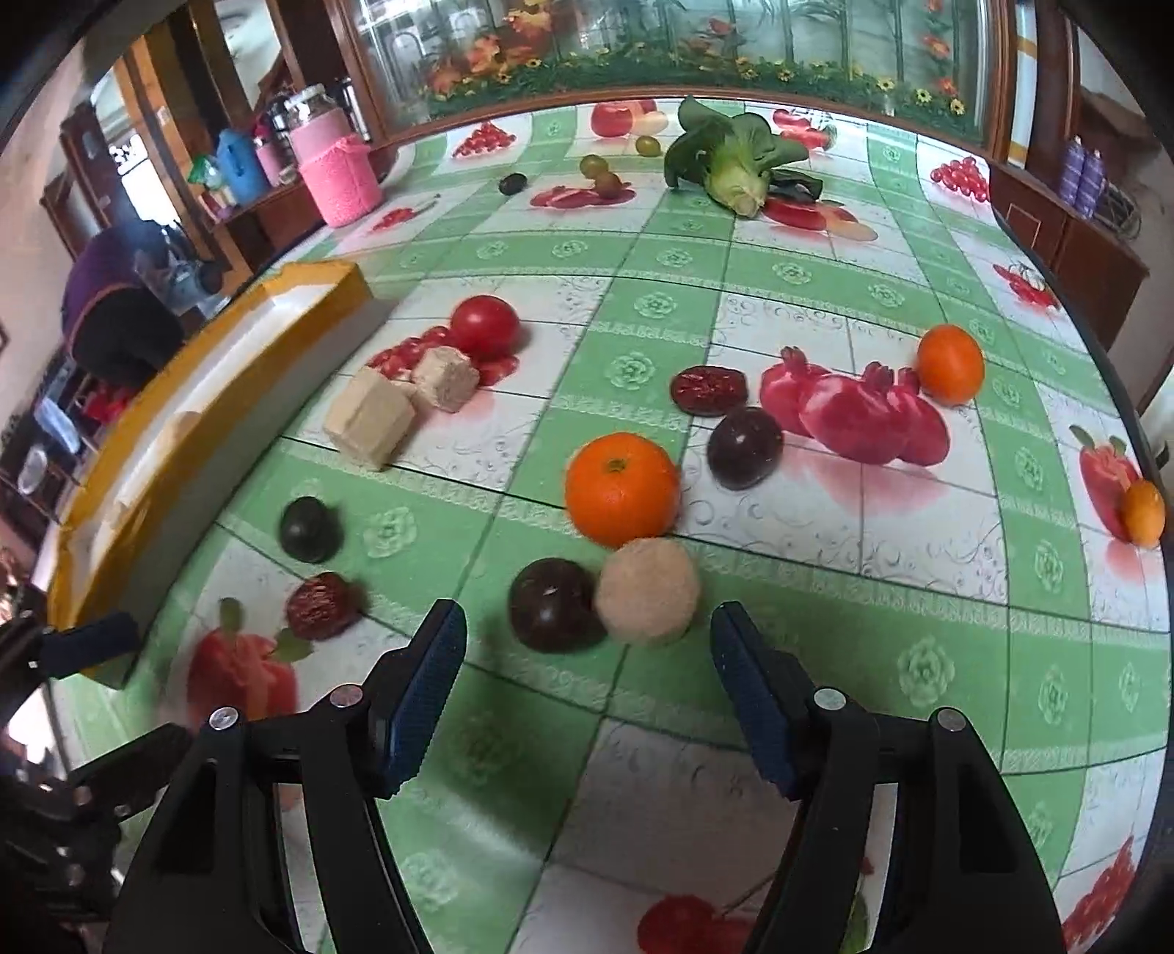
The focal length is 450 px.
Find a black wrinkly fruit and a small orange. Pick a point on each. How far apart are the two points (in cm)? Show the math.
Black wrinkly fruit: pixel (743, 448), depth ≈ 13.4 cm
Small orange: pixel (621, 494), depth ≈ 12.5 cm
Gap in the image plane ≈ 4.2 cm
Depth gap = 13.4 - 12.5 = 0.9 cm
Total distance = √(gap in the image plane² + depth gap²) = √(4.2² + 0.9²) = 4.3 cm
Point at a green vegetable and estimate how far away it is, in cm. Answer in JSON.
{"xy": [735, 157], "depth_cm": 24.1}
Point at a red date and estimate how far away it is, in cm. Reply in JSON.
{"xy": [703, 389], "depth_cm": 15.7}
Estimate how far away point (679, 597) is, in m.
0.115
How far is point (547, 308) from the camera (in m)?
0.219
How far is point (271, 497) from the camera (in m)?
0.182
